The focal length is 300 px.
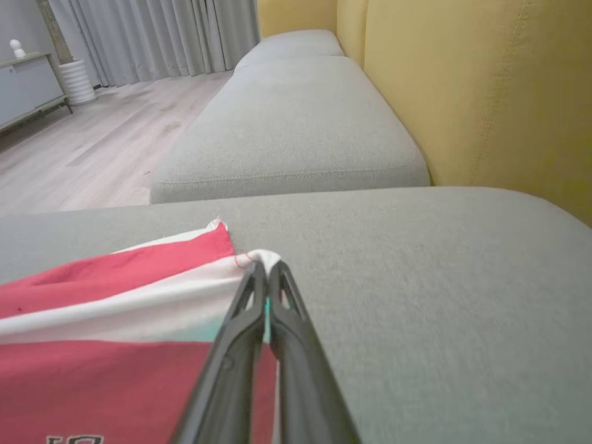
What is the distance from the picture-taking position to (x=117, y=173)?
4.800 feet

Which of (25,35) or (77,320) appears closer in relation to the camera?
(77,320)

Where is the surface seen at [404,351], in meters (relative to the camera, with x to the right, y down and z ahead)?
(0.080, 0.096, 0.226)

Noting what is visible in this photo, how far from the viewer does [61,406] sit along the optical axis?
0.542 ft

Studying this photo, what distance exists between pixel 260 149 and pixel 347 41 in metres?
1.41

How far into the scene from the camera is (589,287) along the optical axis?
0.919ft

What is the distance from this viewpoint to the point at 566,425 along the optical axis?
0.19 meters

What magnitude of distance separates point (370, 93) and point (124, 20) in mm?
3541

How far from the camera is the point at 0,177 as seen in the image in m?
1.58

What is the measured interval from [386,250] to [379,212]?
0.251 ft

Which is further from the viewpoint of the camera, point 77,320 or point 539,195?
point 539,195

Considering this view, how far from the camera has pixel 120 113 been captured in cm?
244.4

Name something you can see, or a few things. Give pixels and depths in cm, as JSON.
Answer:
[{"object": "garment", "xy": [55, 370], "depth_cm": 17.8}]

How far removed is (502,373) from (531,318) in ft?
0.21

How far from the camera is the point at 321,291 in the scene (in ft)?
0.90

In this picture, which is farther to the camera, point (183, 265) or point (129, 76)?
point (129, 76)

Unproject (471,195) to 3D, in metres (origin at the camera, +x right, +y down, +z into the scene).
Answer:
(0.230, -0.034, 0.426)

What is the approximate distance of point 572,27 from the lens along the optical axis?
1.323 feet
